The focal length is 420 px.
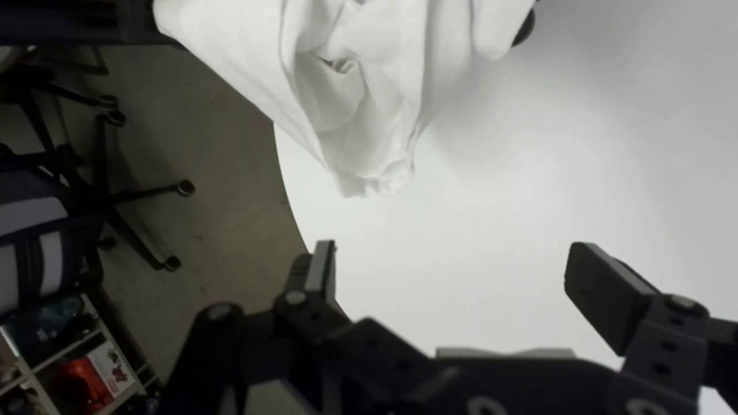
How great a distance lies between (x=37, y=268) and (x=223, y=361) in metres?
1.582

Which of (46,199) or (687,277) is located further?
(46,199)

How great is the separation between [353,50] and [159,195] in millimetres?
1683

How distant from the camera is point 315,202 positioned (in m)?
0.606

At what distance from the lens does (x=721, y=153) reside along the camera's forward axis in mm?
389

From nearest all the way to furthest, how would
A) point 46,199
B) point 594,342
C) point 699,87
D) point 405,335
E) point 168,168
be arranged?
point 699,87 < point 594,342 < point 405,335 < point 46,199 < point 168,168

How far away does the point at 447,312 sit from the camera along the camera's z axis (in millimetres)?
581

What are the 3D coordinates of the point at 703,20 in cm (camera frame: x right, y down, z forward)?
(28.5, -16.0, 36.0)

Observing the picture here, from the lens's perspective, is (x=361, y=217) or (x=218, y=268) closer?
(x=361, y=217)

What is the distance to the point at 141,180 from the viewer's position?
172.0 cm

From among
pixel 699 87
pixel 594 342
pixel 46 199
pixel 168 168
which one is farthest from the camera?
pixel 168 168

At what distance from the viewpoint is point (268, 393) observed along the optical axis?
2.013 m

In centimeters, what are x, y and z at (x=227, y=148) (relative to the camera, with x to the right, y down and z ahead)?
(-49.8, -21.0, 149.1)

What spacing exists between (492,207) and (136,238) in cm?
166.2

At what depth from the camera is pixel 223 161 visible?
1.519 meters

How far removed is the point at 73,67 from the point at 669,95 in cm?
185.5

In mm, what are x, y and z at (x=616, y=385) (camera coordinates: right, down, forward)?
(45, 32, 77)

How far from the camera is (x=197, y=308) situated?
1871 mm

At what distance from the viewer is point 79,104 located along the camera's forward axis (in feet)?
5.637

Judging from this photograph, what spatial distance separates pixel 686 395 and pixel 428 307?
525mm

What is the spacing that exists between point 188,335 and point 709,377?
0.451 ft

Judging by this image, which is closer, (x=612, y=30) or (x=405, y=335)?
(x=612, y=30)

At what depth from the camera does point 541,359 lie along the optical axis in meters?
0.097
